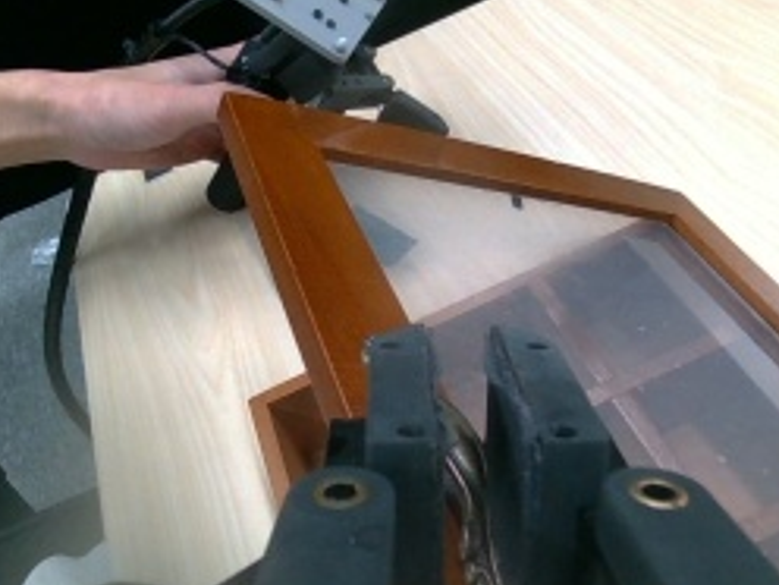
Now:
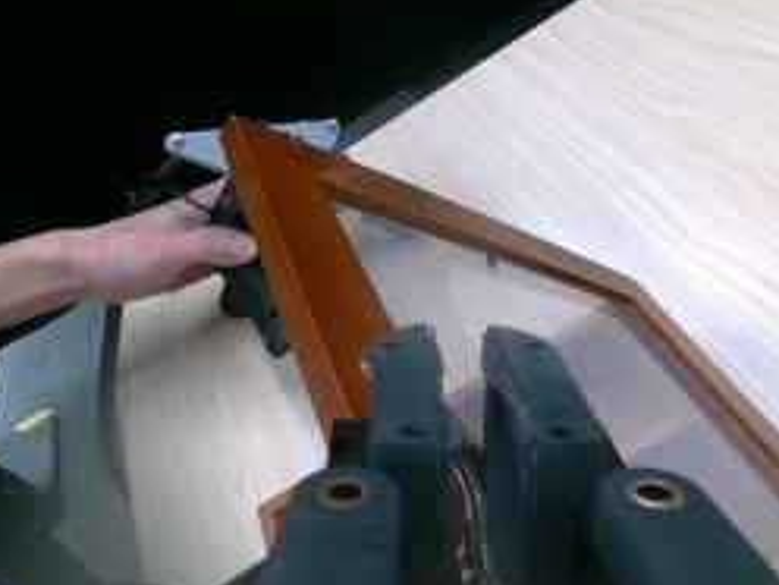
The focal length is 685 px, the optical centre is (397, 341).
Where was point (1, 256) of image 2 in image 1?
out of view
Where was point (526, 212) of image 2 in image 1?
[554, 137]
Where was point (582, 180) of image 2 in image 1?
[616, 112]
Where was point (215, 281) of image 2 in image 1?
[206, 167]
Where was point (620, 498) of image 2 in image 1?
on the gripper
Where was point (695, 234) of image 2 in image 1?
[736, 174]
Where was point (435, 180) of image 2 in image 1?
[455, 97]
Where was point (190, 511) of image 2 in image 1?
[157, 406]
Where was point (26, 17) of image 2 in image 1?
out of view
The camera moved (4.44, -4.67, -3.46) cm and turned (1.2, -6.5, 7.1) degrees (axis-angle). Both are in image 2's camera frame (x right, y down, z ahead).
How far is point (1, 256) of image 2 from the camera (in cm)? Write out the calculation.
Match in image 1: out of view, so can't triangulate
Depth ≈ 41.4 cm
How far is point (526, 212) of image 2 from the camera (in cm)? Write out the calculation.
Match in image 1: (554, 137)
Lens distortion: small
Without the rotation = (554, 137) rotated by (-1.2, 6.5, -7.1) degrees = (610, 123)
Shift in y = 123 − 212 = -89 px
Pixels from centre = 123 − 341 = -218 px
Depth = (focal length × move down − pixels from centre × move ahead) ÷ shift = (685 × (-4.67) − (-218) × (-3.46)) ÷ (-89) = (-3198.95 − 754.28) ÷ (-89) = -3953.23 ÷ (-89) = 44.4 cm
